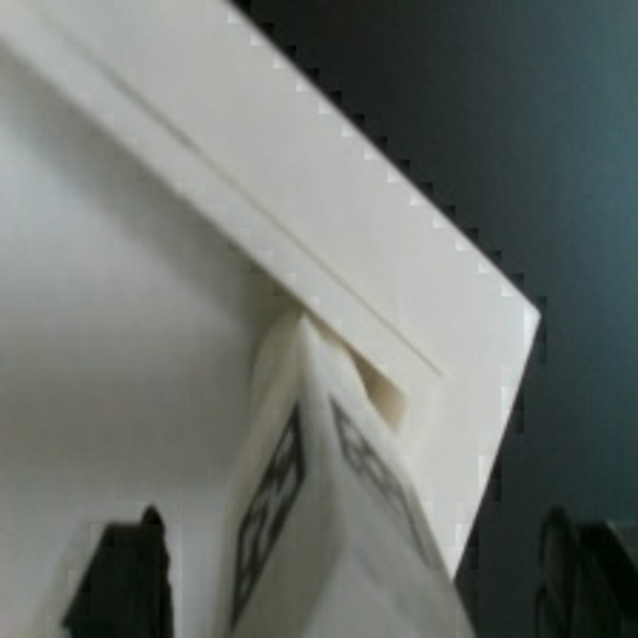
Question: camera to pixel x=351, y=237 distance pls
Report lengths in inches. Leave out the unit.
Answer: 4.4

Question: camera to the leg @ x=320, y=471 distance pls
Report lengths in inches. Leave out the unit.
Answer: 2.7

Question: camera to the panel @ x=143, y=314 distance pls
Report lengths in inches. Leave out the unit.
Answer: 5.3

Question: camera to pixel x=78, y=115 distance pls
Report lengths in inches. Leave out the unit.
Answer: 4.9

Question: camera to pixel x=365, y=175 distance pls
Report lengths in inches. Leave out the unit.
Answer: 4.3

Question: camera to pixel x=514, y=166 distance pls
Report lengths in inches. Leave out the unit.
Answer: 5.7

